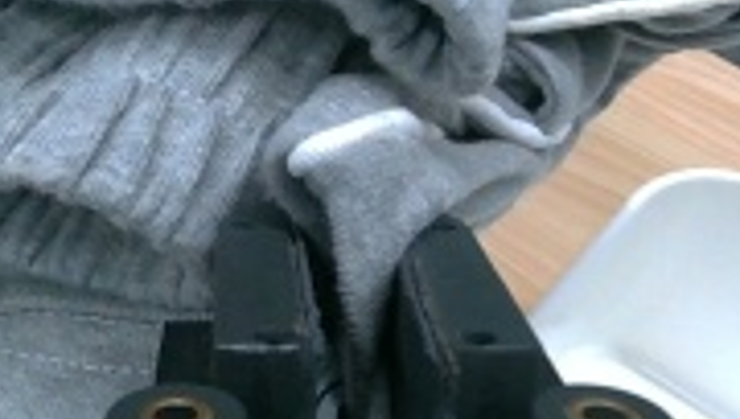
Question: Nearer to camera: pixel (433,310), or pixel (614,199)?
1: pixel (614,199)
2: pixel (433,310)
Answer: 2: pixel (433,310)

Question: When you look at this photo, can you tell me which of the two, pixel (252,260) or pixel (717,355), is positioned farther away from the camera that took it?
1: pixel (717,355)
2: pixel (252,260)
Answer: 1: pixel (717,355)

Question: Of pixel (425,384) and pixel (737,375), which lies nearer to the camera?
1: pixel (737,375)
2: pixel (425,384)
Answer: 2: pixel (425,384)

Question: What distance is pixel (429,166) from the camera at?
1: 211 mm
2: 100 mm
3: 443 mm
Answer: 2: 100 mm

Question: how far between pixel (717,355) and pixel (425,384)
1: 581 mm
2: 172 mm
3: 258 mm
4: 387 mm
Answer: 3: 258 mm

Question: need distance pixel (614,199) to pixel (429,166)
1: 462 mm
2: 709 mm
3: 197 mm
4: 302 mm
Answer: 4: 302 mm

